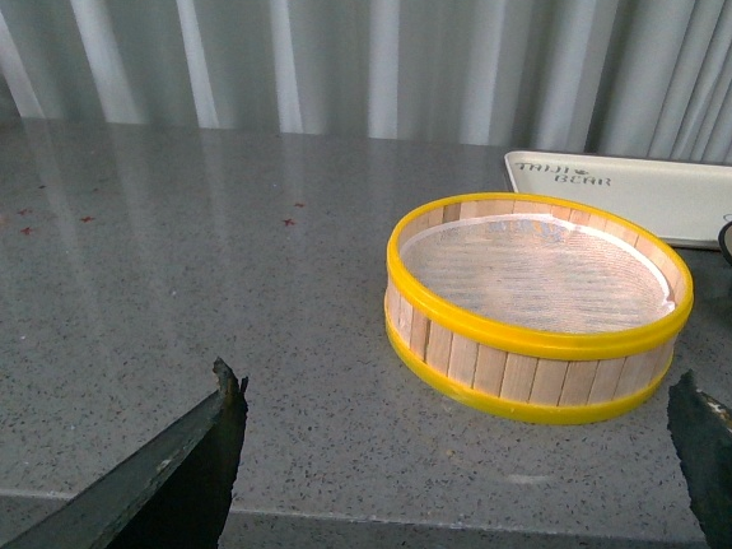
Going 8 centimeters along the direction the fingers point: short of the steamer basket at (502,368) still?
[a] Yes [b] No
a

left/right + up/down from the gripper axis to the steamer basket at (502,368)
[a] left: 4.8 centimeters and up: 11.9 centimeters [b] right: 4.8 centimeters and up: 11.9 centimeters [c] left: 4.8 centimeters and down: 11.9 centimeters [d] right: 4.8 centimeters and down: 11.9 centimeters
d

